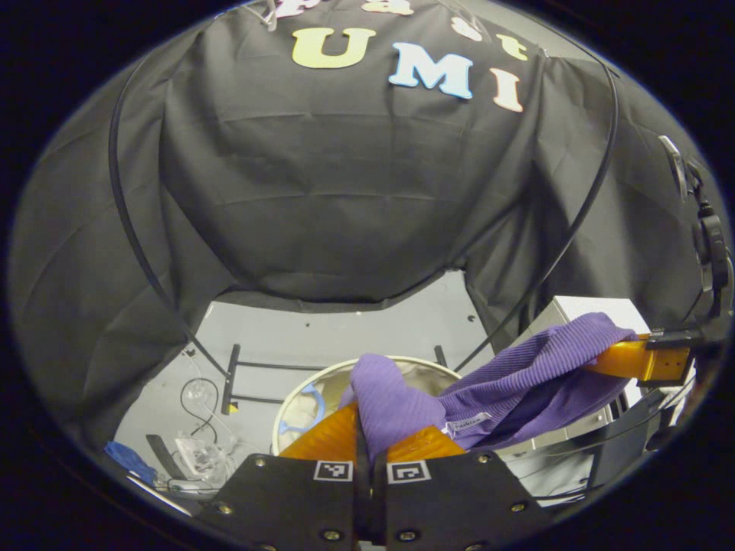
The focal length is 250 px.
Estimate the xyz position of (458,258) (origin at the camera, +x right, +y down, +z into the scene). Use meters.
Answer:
(0.505, -0.109, 1.281)

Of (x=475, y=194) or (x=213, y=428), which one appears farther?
(x=475, y=194)

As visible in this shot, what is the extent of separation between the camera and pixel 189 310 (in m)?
0.892

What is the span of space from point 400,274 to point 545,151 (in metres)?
1.047

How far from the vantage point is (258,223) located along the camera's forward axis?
891mm

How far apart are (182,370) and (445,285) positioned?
1.454 metres

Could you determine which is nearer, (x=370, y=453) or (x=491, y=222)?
(x=370, y=453)

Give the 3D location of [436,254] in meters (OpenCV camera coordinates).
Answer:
(0.340, -0.119, 1.175)

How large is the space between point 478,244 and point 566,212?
1.861 feet

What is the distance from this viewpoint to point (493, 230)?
3.902 feet

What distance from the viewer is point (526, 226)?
1.075m

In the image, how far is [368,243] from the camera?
3.432ft

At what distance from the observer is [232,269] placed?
1035 millimetres

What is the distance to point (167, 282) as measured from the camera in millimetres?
727

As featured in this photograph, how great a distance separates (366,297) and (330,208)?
0.545 meters

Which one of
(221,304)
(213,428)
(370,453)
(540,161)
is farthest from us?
(221,304)

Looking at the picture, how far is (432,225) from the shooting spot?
3.465 feet
